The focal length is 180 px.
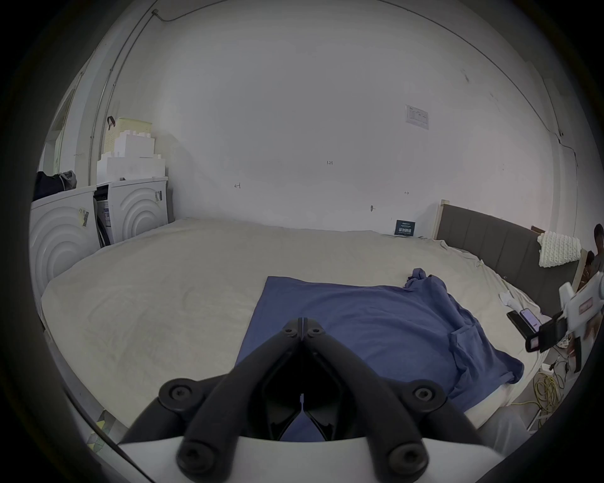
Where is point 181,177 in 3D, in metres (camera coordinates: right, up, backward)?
(-0.988, 0.532, -1.184)

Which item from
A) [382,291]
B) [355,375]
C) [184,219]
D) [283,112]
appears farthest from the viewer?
[184,219]

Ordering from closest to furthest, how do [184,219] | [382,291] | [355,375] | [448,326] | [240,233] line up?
[355,375]
[448,326]
[382,291]
[240,233]
[184,219]

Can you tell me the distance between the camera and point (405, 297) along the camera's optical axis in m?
0.458

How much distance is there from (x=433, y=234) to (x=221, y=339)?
156.2cm

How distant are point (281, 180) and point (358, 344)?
1.109 m

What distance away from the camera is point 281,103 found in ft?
3.293

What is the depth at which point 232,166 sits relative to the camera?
3.796 ft

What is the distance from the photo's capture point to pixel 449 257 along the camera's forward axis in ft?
2.541

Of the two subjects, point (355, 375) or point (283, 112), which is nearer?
point (355, 375)

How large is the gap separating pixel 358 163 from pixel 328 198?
336 millimetres

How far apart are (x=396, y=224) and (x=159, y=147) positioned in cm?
212.2

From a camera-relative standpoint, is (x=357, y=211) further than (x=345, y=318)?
Yes

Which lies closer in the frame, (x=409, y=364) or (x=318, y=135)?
(x=409, y=364)

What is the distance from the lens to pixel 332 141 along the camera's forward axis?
1084 millimetres

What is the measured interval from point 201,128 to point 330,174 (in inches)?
42.00

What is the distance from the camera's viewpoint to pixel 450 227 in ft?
3.224

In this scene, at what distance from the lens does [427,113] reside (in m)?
0.943

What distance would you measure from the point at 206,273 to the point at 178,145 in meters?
1.291

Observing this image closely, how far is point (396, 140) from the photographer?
1051 millimetres

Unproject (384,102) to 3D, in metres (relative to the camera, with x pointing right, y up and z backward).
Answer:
(0.602, 1.027, -0.960)

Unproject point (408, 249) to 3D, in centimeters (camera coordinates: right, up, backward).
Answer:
(59.2, -4.4, -88.6)

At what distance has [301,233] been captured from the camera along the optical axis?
105.1 cm
